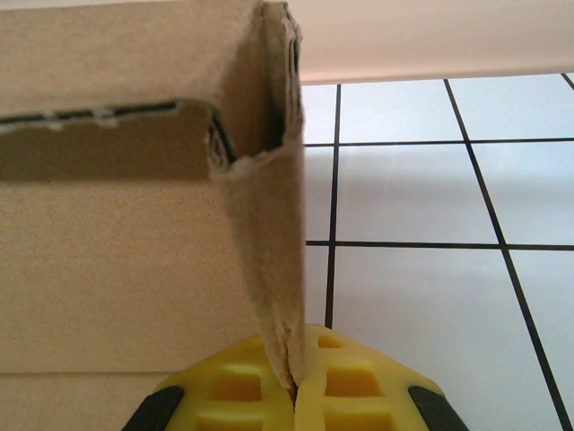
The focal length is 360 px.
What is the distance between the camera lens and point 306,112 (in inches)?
12.75

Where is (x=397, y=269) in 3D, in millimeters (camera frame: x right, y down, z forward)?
(64, 29, 204)

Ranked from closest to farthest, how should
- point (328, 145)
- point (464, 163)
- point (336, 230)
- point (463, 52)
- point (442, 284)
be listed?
point (442, 284) < point (336, 230) < point (464, 163) < point (328, 145) < point (463, 52)

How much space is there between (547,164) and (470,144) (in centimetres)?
5.2

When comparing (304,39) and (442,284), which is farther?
(304,39)

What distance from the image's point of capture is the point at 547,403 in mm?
151

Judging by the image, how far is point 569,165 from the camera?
24.1 centimetres

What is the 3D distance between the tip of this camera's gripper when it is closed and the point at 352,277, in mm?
117

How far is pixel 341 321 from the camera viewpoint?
0.616ft

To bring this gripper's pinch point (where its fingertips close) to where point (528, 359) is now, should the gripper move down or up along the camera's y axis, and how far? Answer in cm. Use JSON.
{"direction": "down", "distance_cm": 3.1}

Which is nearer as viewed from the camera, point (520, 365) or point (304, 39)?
point (520, 365)

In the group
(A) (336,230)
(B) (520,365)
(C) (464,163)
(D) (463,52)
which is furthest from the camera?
(D) (463,52)

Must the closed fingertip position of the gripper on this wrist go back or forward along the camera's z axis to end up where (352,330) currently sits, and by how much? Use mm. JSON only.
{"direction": "forward", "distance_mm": 90}

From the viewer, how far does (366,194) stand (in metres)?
0.246

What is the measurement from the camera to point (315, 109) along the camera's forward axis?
32.6cm

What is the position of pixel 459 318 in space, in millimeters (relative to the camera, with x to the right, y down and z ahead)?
(89, 51, 181)

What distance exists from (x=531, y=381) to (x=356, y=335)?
0.079 metres

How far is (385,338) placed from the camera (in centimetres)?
17.9

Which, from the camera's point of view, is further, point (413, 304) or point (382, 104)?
point (382, 104)

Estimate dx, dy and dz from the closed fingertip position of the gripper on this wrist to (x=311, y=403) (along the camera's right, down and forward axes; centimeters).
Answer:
(0.2, -0.4, -3.5)

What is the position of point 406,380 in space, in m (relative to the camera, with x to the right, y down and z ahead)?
(0.022, 0.030, 0.065)

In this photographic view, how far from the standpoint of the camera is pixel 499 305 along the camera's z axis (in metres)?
0.182

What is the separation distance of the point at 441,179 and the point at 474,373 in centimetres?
13.2

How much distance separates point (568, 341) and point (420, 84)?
0.811 feet

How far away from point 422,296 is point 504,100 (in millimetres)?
213

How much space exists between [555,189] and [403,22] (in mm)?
209

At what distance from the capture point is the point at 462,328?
0.177 meters
